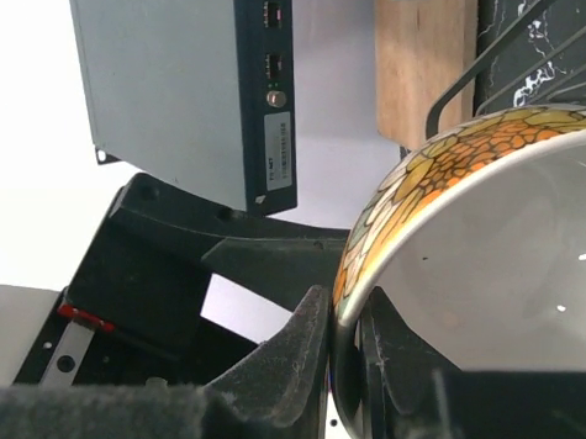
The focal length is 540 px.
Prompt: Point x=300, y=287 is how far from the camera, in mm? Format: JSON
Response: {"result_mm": 228}

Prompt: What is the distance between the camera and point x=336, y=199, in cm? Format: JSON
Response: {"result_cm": 76.2}

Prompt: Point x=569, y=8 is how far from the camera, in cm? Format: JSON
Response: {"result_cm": 36.3}

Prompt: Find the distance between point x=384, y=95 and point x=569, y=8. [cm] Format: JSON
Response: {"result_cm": 32.2}

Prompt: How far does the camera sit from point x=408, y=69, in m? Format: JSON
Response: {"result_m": 0.597}

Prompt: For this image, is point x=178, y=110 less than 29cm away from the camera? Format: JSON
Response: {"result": false}

